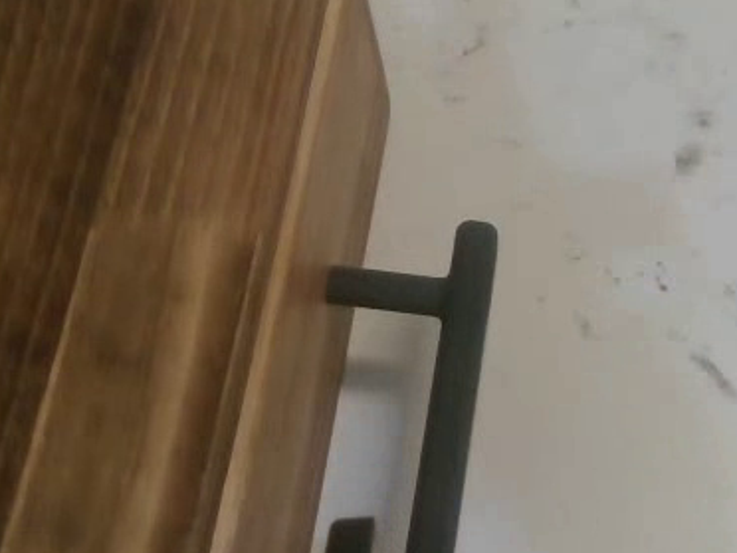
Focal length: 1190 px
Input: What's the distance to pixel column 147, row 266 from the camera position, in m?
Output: 0.339 m
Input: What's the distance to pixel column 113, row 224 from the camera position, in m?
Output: 0.346 m
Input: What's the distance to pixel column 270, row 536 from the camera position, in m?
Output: 0.362 m
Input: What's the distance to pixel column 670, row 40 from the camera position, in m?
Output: 0.510 m
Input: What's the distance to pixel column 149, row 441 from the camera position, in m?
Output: 0.319 m
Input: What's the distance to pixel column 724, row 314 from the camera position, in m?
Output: 0.457 m
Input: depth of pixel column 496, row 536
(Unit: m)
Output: 0.431 m
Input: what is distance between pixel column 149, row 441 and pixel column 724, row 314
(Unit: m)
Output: 0.240 m
